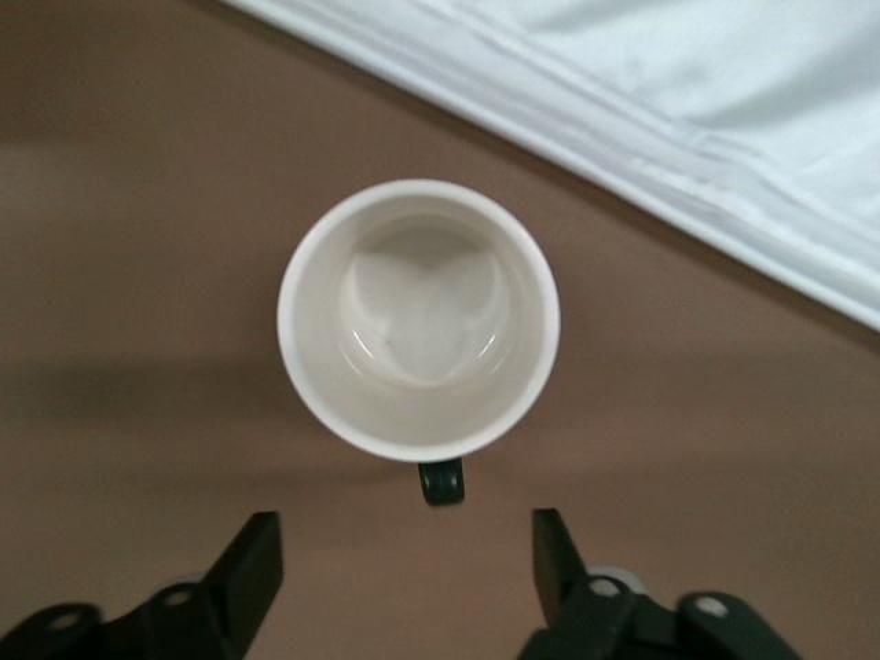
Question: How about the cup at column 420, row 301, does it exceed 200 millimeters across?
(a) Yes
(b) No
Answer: (b) No

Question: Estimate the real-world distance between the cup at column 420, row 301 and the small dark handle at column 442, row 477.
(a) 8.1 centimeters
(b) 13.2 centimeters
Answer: (a) 8.1 centimeters

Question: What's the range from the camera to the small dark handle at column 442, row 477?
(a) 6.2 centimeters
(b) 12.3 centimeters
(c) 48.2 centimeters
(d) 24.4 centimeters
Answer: (d) 24.4 centimeters

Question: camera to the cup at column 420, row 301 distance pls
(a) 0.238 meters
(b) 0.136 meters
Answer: (a) 0.238 meters

